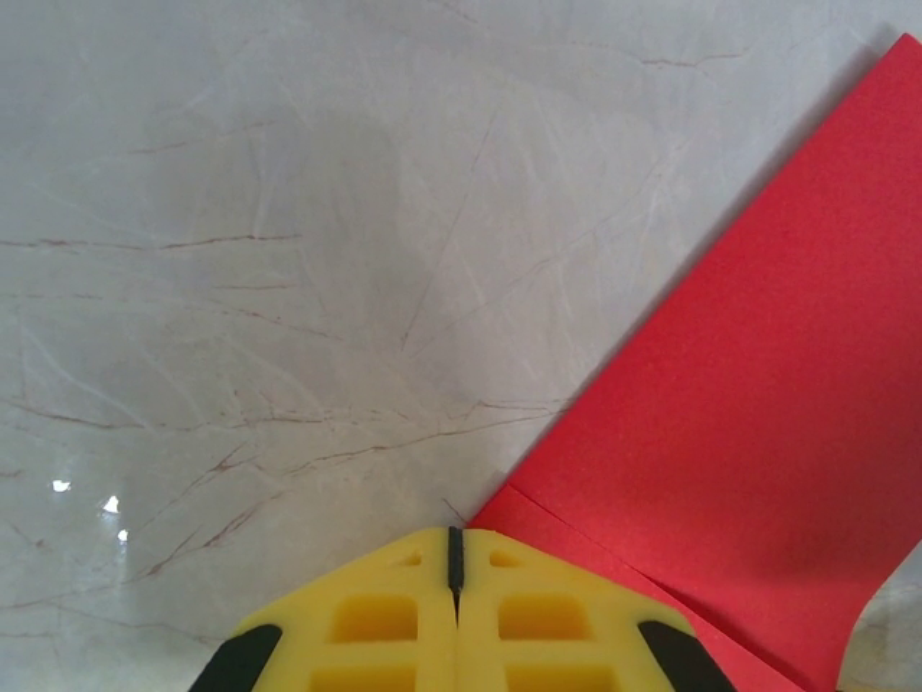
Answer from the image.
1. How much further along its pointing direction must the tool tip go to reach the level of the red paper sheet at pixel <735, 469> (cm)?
1.6
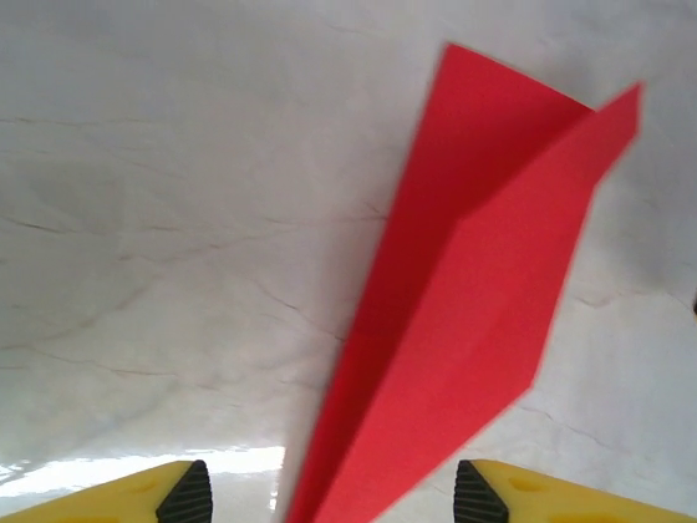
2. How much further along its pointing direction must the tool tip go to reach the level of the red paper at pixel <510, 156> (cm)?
11.1
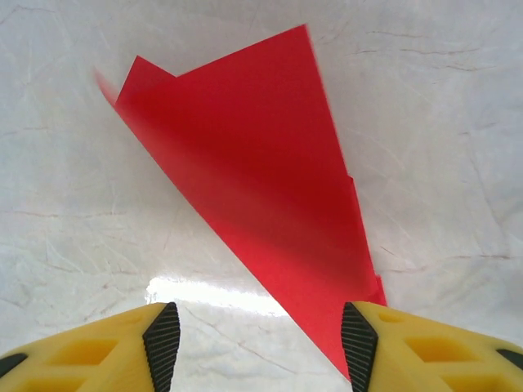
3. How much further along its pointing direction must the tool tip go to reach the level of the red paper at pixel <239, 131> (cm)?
5.4
